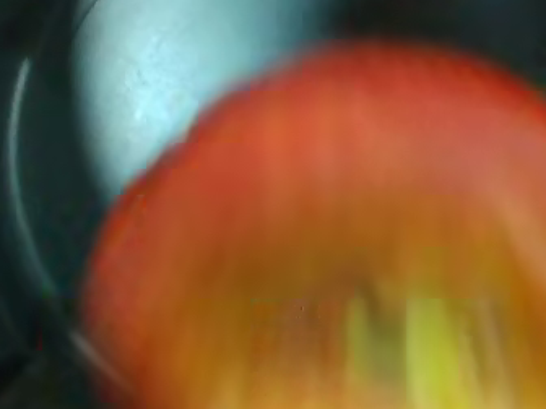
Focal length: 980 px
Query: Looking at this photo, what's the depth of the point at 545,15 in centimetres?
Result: 18.2 cm
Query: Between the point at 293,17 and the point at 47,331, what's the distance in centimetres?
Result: 7.7 cm
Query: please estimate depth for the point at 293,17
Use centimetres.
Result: 18.5 cm
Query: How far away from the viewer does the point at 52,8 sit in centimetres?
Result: 17.7 cm
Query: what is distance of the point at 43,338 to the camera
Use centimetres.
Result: 19.6 cm
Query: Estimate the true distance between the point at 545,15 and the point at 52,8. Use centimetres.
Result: 9.0 cm
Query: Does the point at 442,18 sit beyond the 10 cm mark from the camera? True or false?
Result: true
